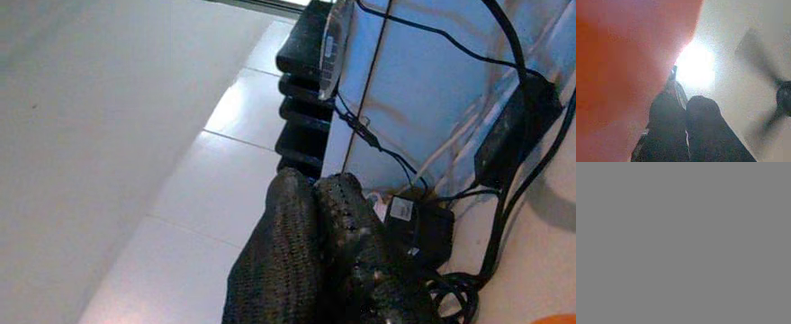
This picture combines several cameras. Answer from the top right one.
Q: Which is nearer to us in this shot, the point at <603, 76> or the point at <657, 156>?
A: the point at <657, 156>
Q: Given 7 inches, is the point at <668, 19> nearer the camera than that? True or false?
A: true
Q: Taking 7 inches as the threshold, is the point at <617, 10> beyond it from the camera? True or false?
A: false
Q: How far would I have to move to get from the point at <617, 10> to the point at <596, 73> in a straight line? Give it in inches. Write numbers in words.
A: one inch
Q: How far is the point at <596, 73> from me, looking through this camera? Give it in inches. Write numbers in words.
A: four inches
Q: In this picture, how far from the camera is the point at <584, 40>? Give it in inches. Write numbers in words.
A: four inches
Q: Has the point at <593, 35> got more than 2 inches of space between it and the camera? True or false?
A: true
